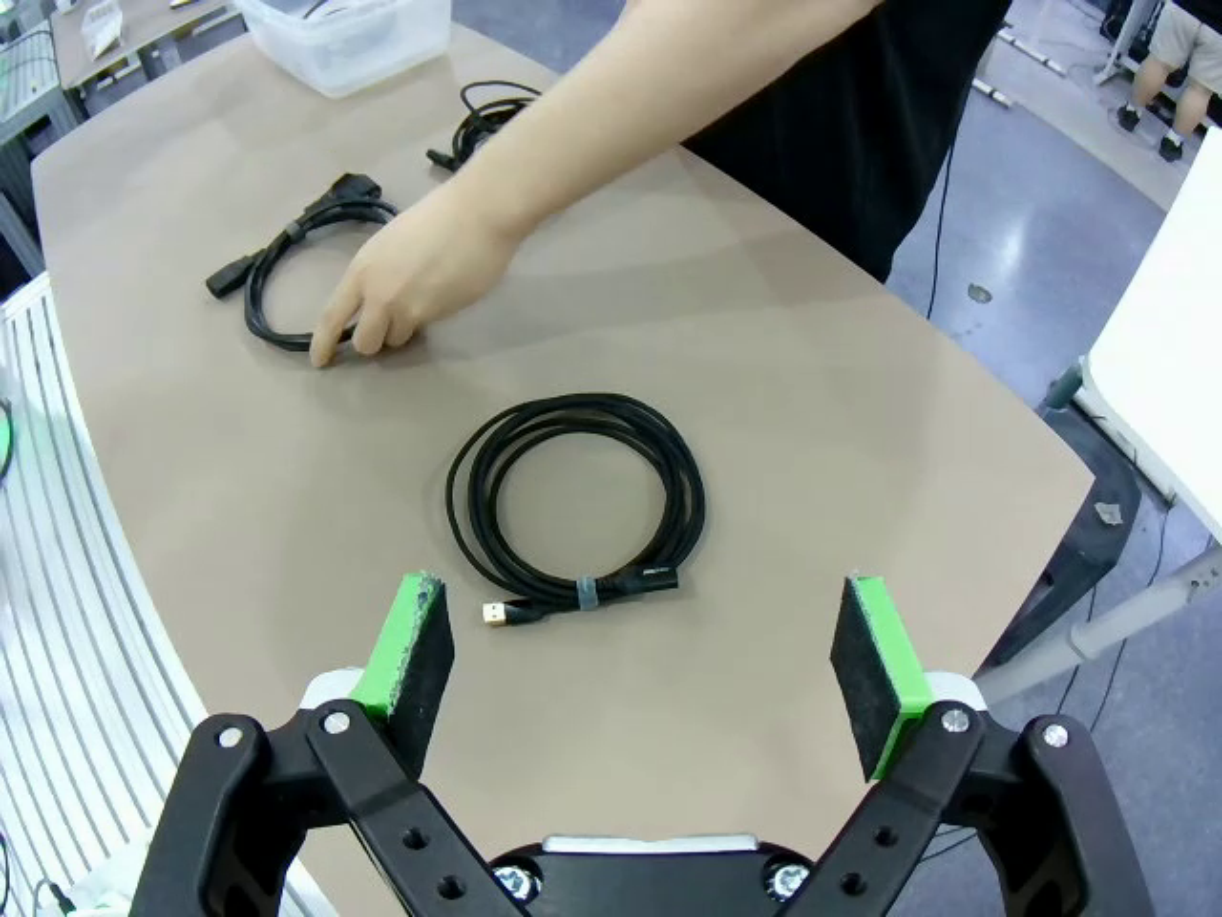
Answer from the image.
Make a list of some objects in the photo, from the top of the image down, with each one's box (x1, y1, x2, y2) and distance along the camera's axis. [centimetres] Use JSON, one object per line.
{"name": "clear plastic bin", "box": [235, 0, 451, 97], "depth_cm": 60.0}
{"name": "white table", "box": [34, 29, 1088, 854], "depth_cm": 42.8}
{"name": "coiled black power cord", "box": [426, 80, 540, 172], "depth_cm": 62.4}
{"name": "white table", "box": [980, 130, 1222, 703], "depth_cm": 53.4}
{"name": "coiled black power cord", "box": [206, 174, 397, 352], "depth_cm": 53.7}
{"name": "coiled black power cord", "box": [445, 394, 706, 627], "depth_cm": 43.1}

